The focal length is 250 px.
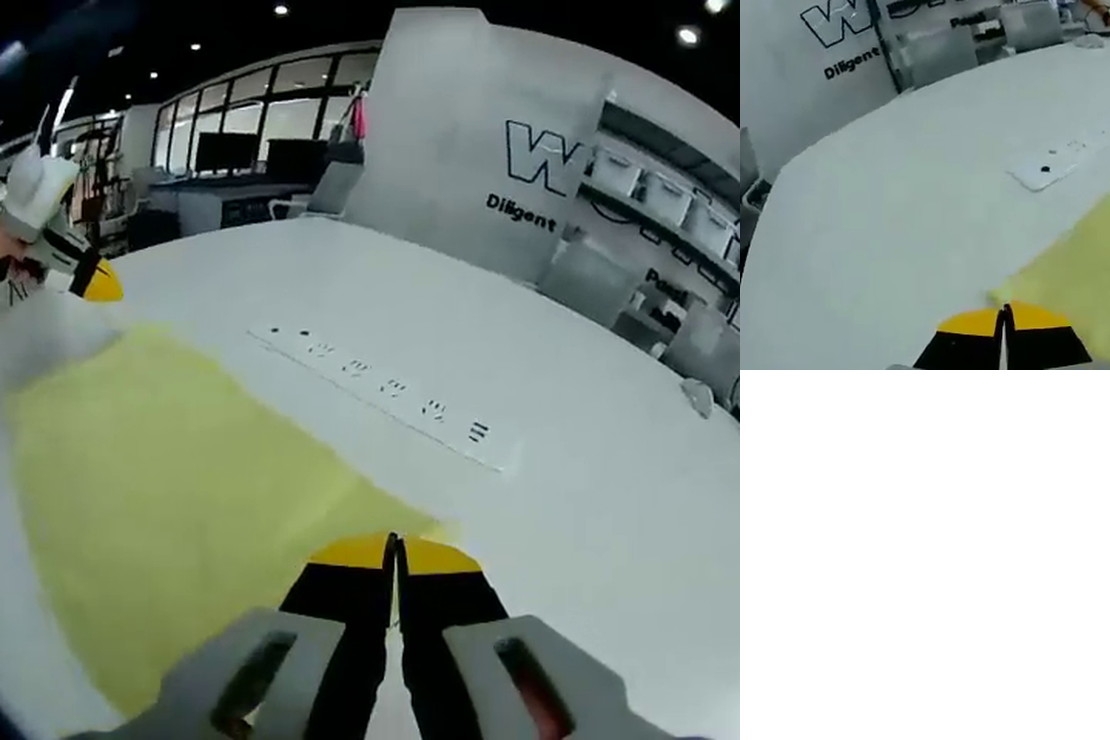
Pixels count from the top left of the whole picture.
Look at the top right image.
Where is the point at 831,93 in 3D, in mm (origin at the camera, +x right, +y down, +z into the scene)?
(-903, -819, 2113)

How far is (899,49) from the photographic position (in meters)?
1.572

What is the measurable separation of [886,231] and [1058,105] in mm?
323

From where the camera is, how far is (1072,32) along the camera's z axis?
5.776 ft

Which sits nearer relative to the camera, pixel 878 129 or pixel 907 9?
pixel 878 129

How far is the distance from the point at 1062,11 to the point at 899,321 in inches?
130.02

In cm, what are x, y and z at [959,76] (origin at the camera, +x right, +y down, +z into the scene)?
(9.1, -33.3, 71.6)

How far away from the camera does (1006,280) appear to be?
16.8 cm

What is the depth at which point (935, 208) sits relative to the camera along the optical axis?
26.6 cm

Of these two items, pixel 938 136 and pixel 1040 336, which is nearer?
pixel 1040 336

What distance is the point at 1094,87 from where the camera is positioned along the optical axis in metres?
0.370

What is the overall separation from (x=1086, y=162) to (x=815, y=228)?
36.1 cm

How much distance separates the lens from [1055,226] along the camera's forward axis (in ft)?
0.612

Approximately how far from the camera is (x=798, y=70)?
189.0 cm

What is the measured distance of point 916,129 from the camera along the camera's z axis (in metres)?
0.467

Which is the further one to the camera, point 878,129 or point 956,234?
point 878,129

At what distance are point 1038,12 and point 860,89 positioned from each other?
68.63 inches
